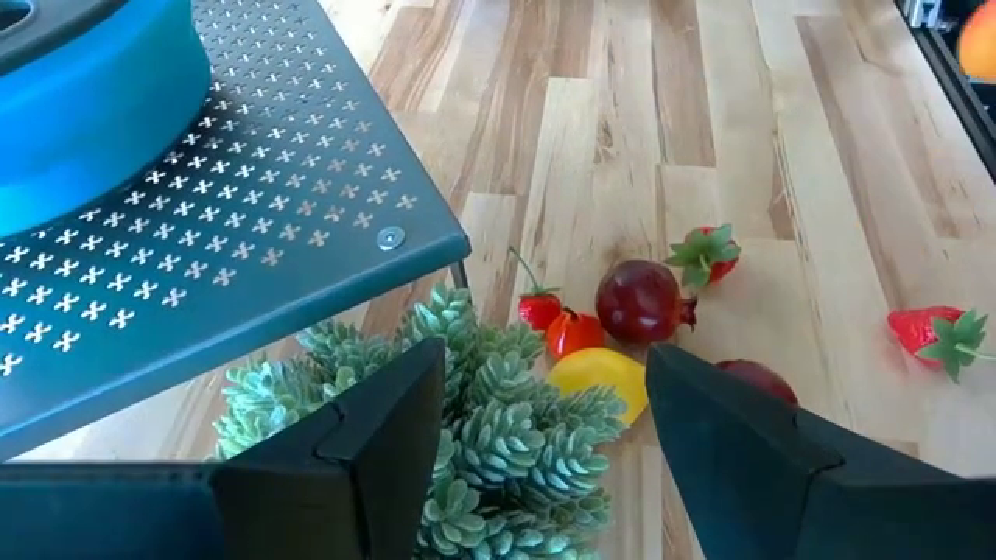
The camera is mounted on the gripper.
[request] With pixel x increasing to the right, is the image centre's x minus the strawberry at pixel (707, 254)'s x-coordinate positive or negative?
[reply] Negative
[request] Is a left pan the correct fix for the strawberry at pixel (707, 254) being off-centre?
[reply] No
